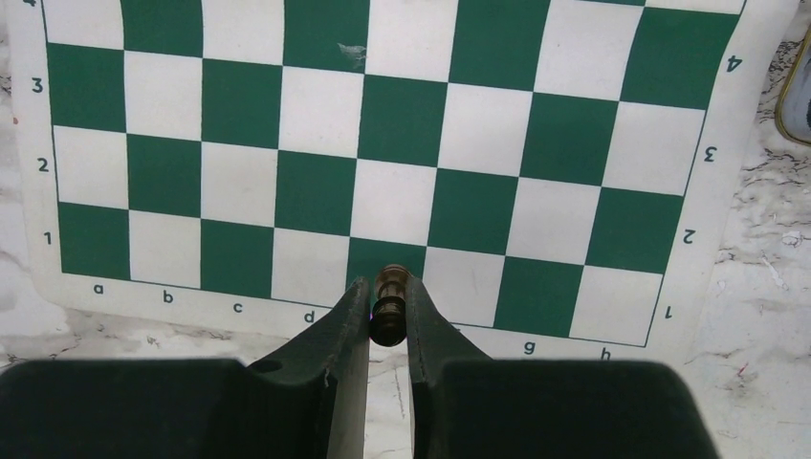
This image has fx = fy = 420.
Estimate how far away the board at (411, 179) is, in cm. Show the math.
Physical size ≈ 33.5 cm
Edges: (24, 179), (734, 179)
Apparent size = 734 - 24 = 710 px
Distance from the camera = focal length · physical size / apparent size = 420 · 33.5 / 710 = 19.8 cm
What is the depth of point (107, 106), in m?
0.19
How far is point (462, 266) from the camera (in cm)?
19.8
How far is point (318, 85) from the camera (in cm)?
18.4
